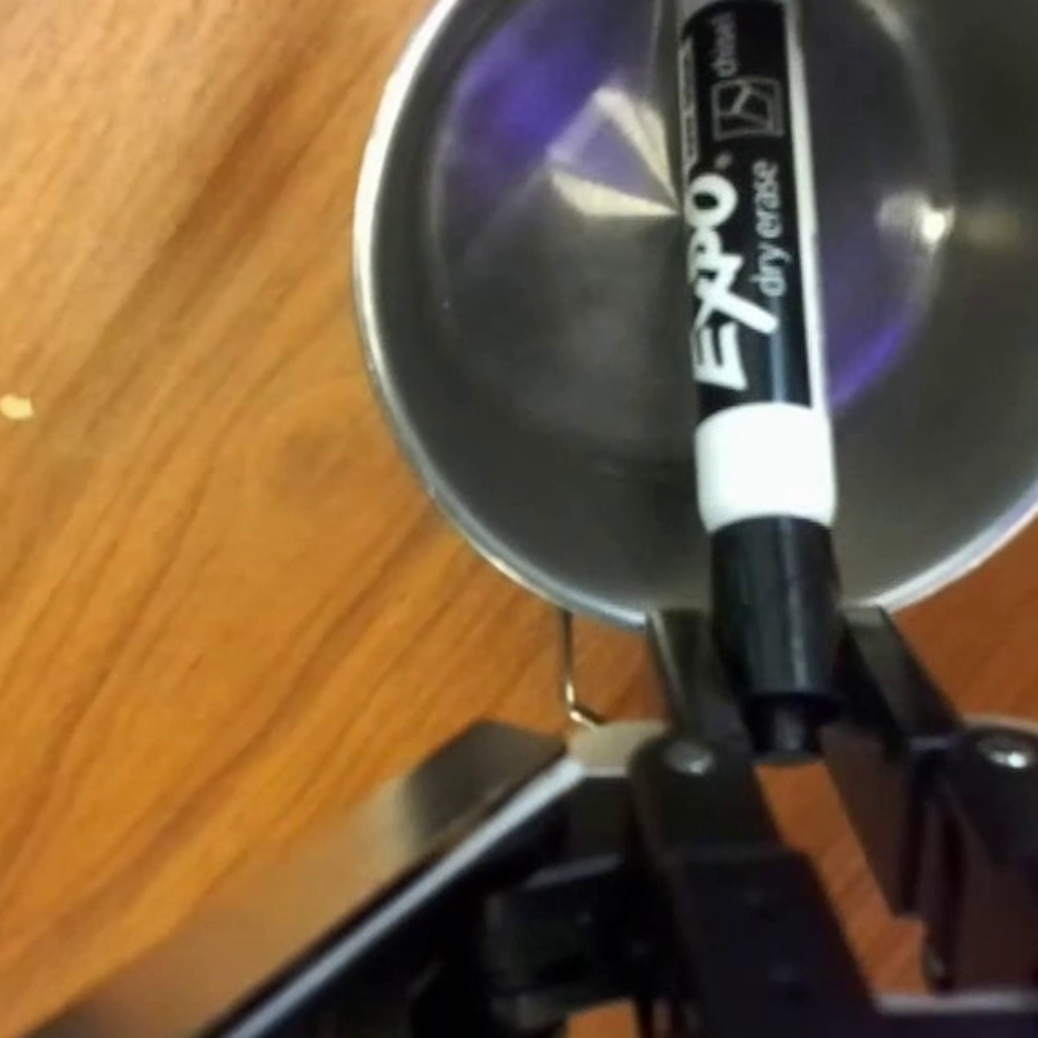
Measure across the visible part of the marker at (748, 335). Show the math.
Real span ≈ 1.7 cm
Opposite edges: (688, 339), (821, 331)
Span in the image = √((821 − 688)² + (339 − 331)²) = 133 px
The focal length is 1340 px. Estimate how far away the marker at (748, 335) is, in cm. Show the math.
Distance from the camera = focal length × real span / span in the image = 1340 × 1.7 / 133 = 17.1 cm
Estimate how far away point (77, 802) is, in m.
0.255
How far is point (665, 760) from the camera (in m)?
0.130
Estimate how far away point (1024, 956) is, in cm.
10.5
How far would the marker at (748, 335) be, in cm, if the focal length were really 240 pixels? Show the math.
Distance from the camera = focal length × real span / span in the image = 240 × 1.7 / 133 = 3.1 cm
